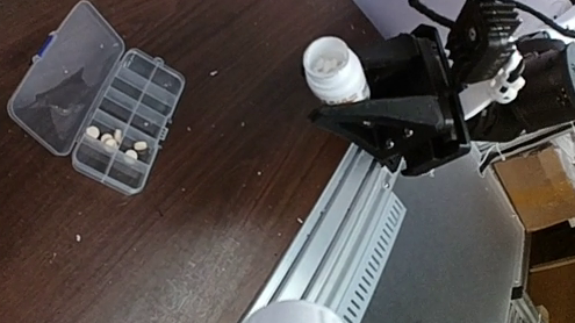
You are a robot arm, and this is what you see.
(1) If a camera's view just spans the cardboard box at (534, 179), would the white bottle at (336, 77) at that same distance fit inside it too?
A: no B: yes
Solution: B
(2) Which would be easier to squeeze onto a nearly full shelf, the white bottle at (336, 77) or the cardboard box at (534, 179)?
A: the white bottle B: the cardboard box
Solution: A
